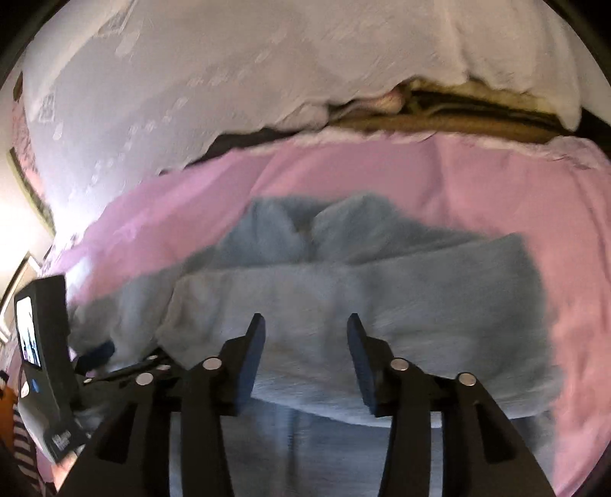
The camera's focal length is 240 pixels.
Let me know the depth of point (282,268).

21.3 cm

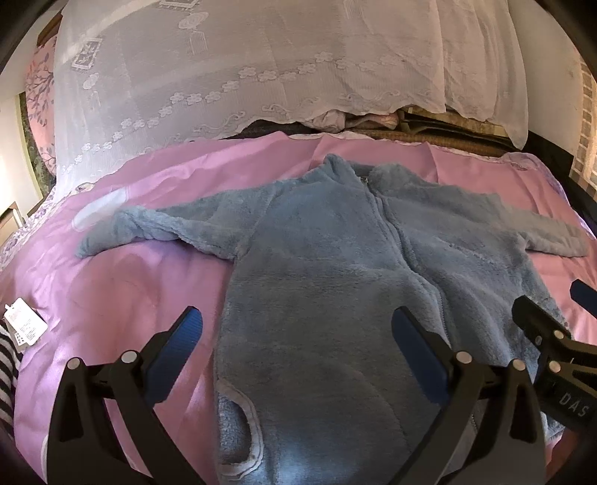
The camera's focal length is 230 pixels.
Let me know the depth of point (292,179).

33.4 cm

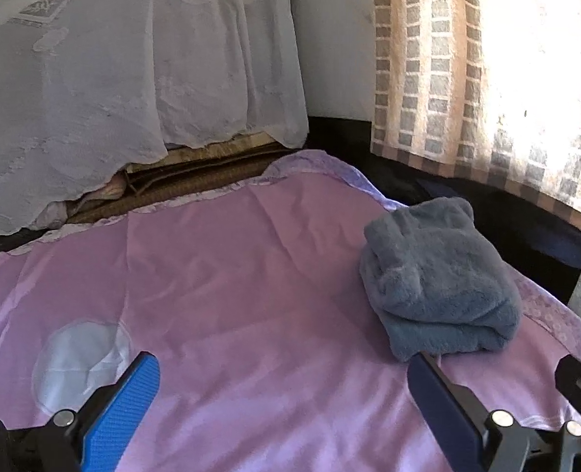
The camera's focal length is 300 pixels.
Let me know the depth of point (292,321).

33.5 cm

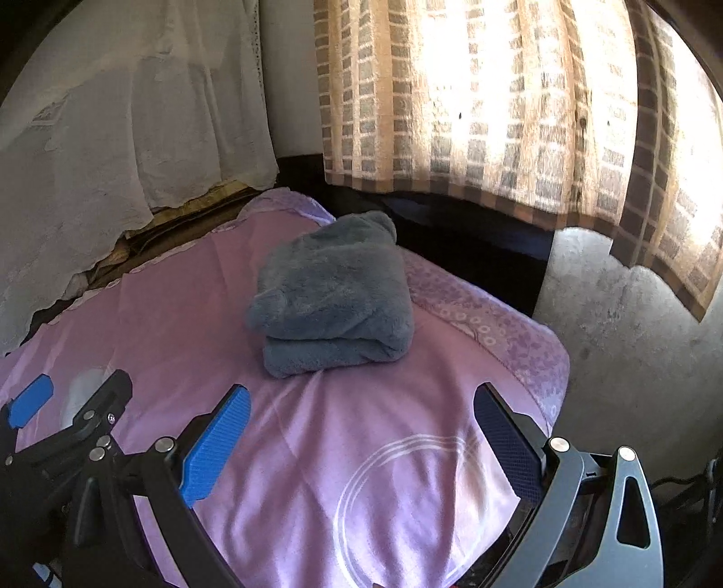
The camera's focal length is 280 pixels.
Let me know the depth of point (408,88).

43.2 cm

